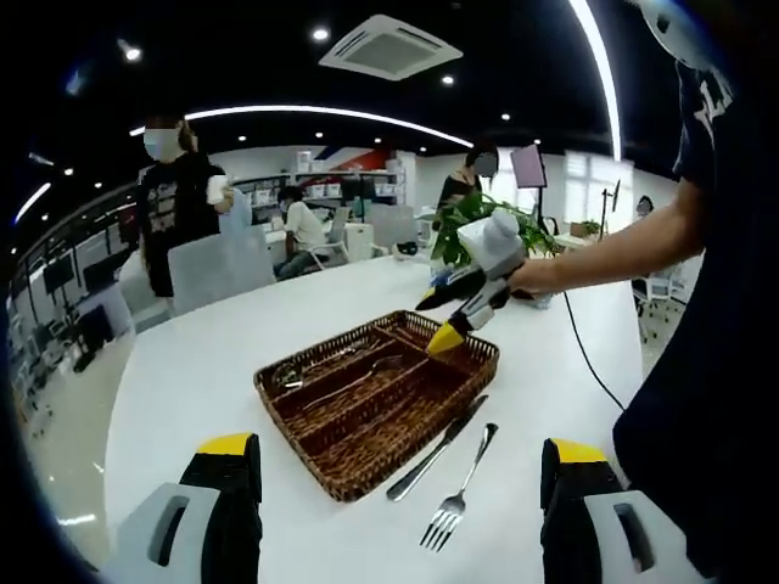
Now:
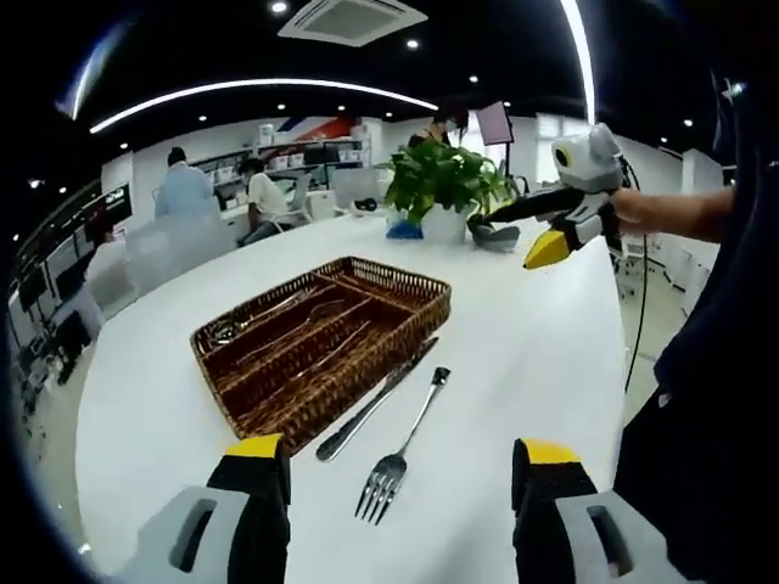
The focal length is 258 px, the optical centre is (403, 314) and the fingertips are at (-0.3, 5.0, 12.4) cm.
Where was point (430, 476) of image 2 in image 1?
[484, 511]
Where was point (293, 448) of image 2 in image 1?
[366, 489]
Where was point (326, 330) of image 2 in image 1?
[393, 386]
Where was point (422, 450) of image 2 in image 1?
[478, 491]
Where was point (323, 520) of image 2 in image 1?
[392, 548]
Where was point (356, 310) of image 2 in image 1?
[417, 369]
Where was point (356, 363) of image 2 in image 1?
[427, 420]
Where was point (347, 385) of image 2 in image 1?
[417, 438]
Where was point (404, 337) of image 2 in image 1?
[462, 397]
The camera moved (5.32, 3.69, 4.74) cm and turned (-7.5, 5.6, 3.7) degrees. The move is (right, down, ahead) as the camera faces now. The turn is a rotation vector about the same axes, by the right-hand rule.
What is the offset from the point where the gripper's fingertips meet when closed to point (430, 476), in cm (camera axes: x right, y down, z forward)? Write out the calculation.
Same point in image 1: (484, 511)
Lens distortion: too large to triangulate
Depth ≈ 19.6 cm
Right of the camera ≈ 2.4 cm
Down from the camera ≈ 14.4 cm
Offset = (right, down, depth) − fingertips = (2.4, 14.4, 19.6) − (-0.3, 5.0, 12.4) = (2.7, 9.4, 7.2) cm
Between the fingers? no
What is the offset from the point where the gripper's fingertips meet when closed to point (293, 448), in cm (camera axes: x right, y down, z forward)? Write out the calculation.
Same point in image 1: (366, 489)
Lens distortion: too large to triangulate
Depth ≈ 20.8 cm
Right of the camera ≈ -10.6 cm
Down from the camera ≈ 12.9 cm
Offset = (right, down, depth) − fingertips = (-10.6, 12.9, 20.8) − (-0.3, 5.0, 12.4) = (-10.3, 7.9, 8.4) cm
Between the fingers? no
